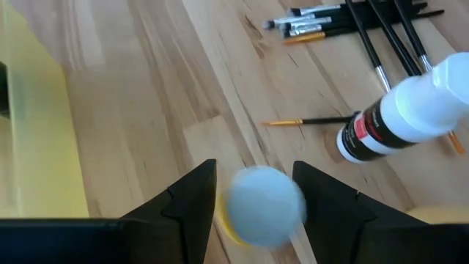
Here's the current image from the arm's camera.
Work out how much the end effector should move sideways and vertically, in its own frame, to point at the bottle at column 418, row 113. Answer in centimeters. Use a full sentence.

The sideways and vertical offset from the gripper's axis to the bottle at column 418, row 113 is 7.7 centimeters right and 2.6 centimeters up.

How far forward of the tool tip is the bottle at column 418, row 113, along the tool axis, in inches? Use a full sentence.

Moving straight along its axis, the tool tip reaches the level of the bottle at column 418, row 113 after 0.5 inches.

